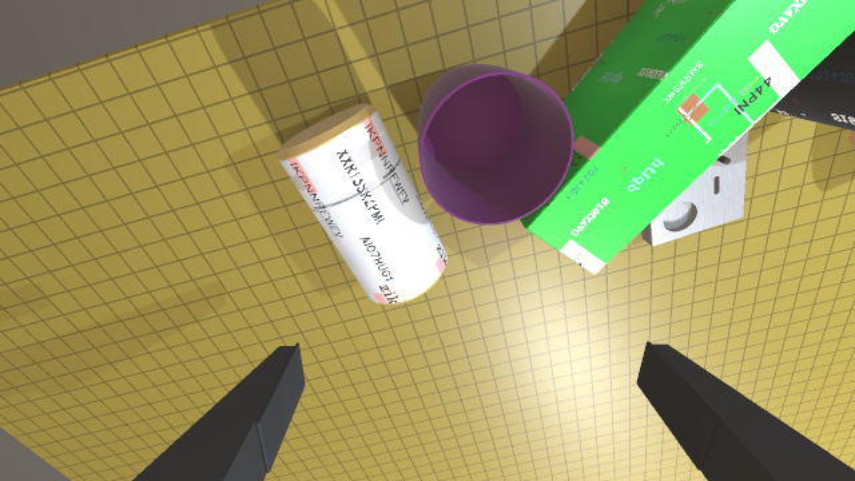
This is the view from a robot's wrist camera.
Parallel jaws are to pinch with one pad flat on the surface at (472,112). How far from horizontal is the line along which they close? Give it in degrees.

90 degrees

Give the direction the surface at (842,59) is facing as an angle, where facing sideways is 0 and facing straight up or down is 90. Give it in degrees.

0 degrees

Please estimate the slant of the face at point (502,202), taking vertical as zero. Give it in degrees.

1 degree

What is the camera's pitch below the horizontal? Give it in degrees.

61 degrees

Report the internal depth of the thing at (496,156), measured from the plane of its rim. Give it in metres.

0.08 meters

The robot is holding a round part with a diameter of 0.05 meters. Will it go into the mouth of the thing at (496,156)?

Yes

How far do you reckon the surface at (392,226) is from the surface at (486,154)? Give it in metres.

0.09 meters

